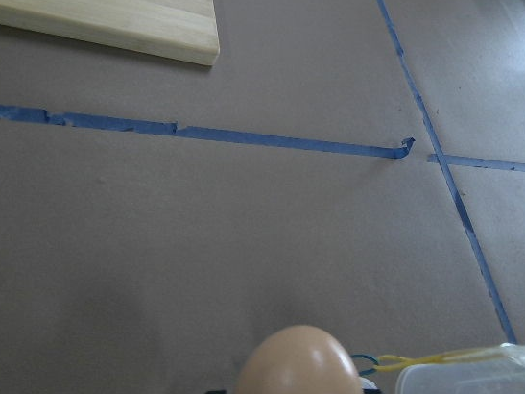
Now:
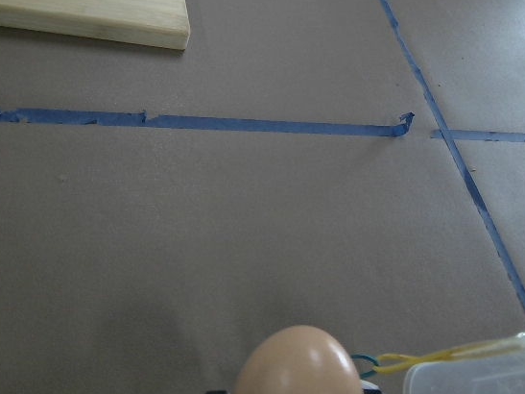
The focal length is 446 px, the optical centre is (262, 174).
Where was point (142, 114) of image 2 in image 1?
[174, 125]
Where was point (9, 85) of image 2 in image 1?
[57, 90]
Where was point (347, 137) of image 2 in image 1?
[353, 157]
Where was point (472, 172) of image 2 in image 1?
[463, 196]
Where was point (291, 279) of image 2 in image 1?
[299, 283]
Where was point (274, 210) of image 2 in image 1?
[286, 220]
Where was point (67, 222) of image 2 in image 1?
[107, 220]
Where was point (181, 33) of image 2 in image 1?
[212, 51]
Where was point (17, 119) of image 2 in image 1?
[64, 123]
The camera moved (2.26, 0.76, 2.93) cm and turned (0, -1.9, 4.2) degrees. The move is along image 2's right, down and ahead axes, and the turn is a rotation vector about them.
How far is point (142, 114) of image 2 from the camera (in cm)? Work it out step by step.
In image 1: (174, 125)
Lens distortion: small
With the camera's turn undone = (174, 125) rotated by (0, 1.9, -4.2) degrees = (186, 131)
Disparity in x = 186 − 142 = 44 px
Pixels from centre = 186 − 262 = -76 px
Depth = (focal length × move right − pixels from centre × move ahead) / disparity = (446 × 2.26 − (-76) × 2.93) / 44 = (1007.96 − (-222.68)) / 44 = 1230.64 / 44 = 28.0 cm
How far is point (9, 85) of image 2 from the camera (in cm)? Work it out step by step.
In image 1: (57, 90)
Lens distortion: small
With the camera's turn undone = (57, 90) rotated by (0, 1.9, -4.2) degrees = (69, 106)
Disparity in x = 69 − 9 = 60 px
Pixels from centre = 69 − 262 = -193 px
Depth = (focal length × move right − pixels from centre × move ahead) / disparity = (446 × 2.26 − (-193) × 2.93) / 60 = (1007.96 − (-565.49)) / 60 = 1573.45 / 60 = 26.2 cm
